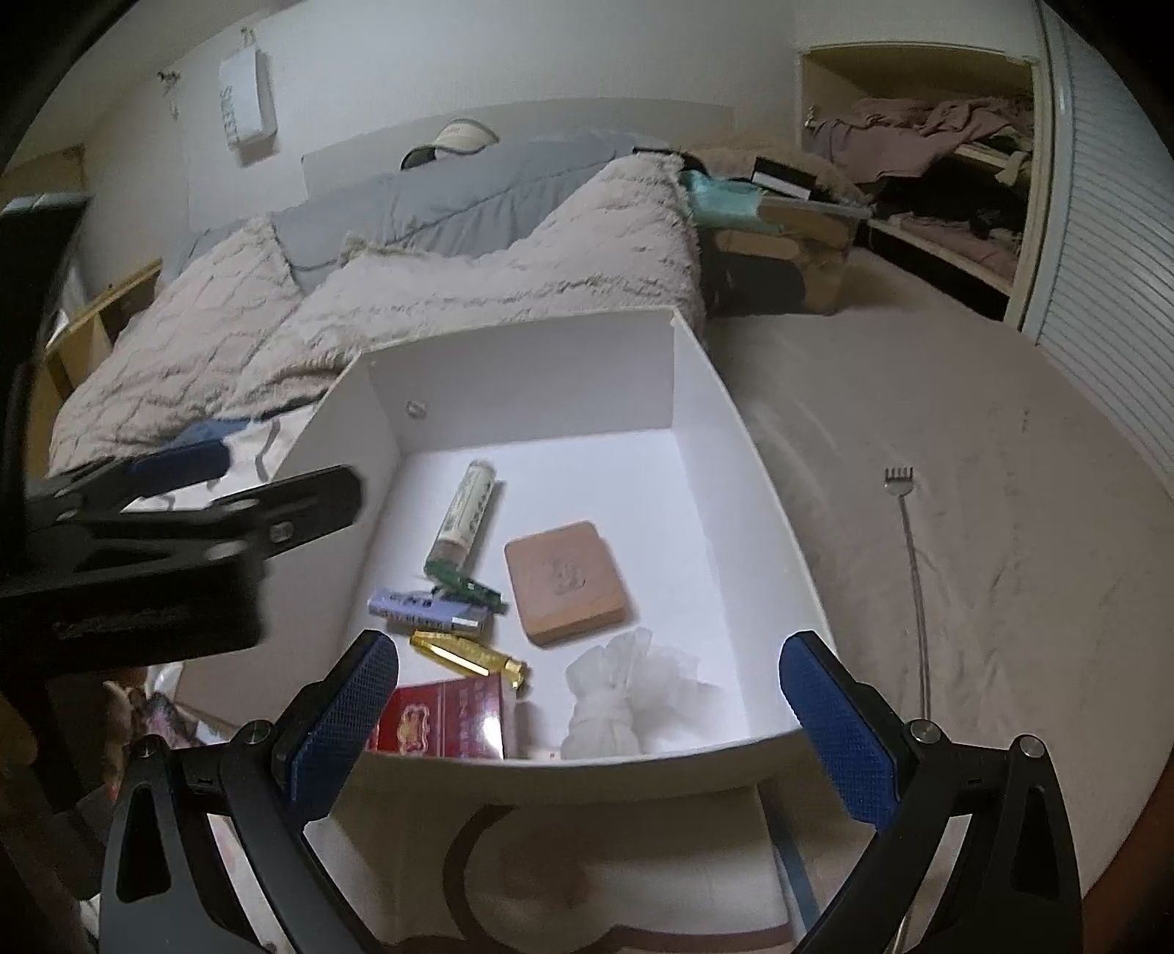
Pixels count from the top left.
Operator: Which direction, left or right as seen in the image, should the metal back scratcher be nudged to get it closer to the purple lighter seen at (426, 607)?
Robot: left
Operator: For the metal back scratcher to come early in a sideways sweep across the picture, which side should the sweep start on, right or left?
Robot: right
